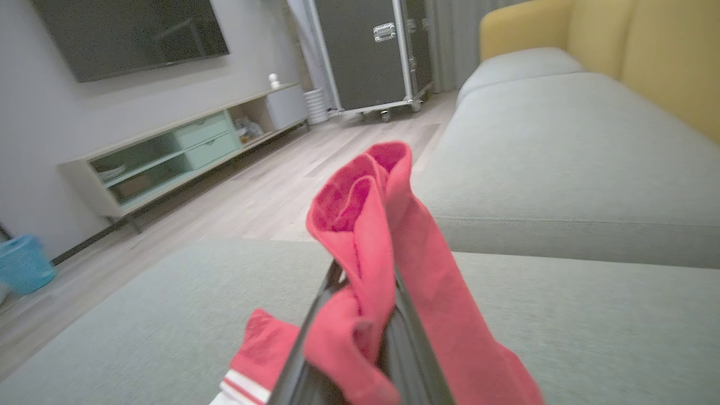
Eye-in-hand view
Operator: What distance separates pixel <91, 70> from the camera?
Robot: about 1.54 metres
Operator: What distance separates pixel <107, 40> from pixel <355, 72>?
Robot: about 1.70 metres
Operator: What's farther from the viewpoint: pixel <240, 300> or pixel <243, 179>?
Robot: pixel <243, 179>
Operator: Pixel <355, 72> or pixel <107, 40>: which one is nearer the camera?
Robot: pixel <107, 40>
